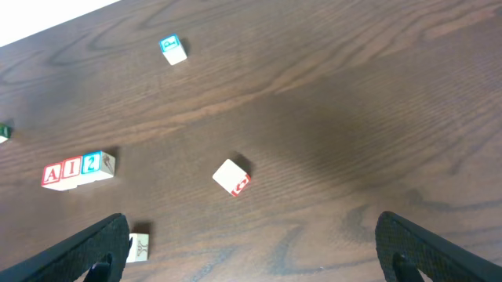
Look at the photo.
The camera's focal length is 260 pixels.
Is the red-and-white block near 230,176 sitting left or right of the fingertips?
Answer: left
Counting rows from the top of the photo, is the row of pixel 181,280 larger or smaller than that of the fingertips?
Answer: larger
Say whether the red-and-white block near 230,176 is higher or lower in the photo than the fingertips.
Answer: higher
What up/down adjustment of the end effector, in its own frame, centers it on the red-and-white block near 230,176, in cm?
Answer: 9.3 down
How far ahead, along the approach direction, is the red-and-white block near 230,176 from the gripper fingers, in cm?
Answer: 18.3
